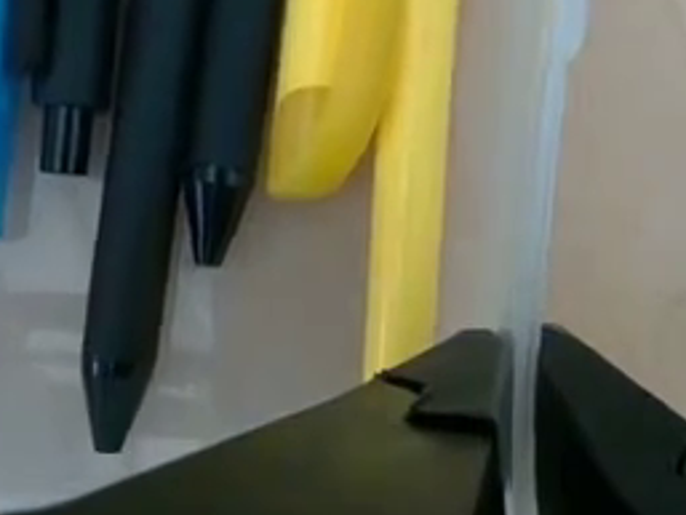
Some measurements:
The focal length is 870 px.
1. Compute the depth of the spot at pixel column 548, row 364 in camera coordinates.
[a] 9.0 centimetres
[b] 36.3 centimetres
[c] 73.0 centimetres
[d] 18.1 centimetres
[a] 9.0 centimetres
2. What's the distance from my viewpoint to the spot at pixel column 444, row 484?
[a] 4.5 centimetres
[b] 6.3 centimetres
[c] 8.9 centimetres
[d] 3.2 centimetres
[b] 6.3 centimetres
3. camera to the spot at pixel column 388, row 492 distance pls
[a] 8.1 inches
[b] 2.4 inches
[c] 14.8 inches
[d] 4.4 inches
[b] 2.4 inches
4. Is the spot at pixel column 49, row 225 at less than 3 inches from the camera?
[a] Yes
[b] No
[b] No
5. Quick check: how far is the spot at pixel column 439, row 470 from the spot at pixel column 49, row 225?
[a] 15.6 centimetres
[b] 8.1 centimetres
[b] 8.1 centimetres
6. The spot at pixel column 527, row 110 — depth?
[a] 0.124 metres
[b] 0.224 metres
[a] 0.124 metres
